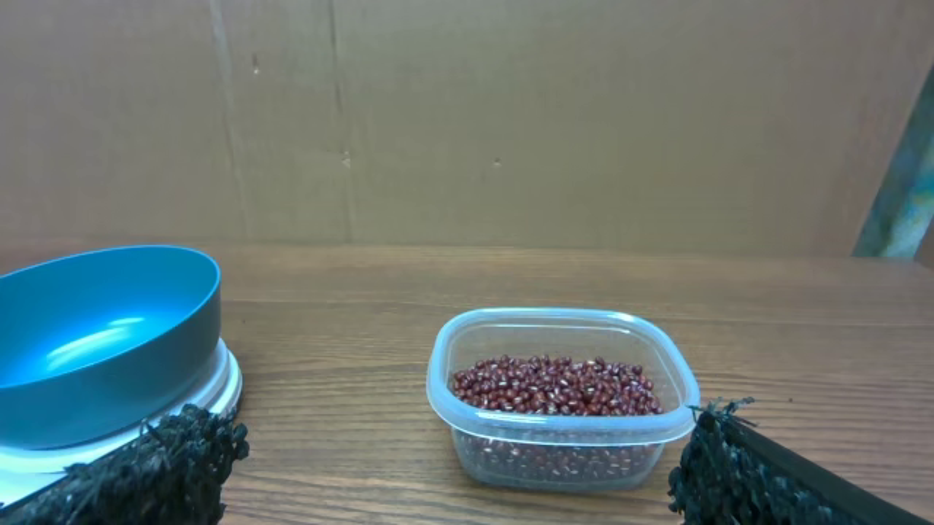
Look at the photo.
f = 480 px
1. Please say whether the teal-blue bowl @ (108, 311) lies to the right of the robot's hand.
No
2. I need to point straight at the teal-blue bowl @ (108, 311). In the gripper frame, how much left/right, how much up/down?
28.2 centimeters left and 12.0 centimeters down
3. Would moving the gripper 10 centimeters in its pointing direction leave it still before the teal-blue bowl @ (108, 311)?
Yes
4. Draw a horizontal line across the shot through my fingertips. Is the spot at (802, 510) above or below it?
Below
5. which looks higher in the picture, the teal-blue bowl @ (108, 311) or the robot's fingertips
The teal-blue bowl @ (108, 311)
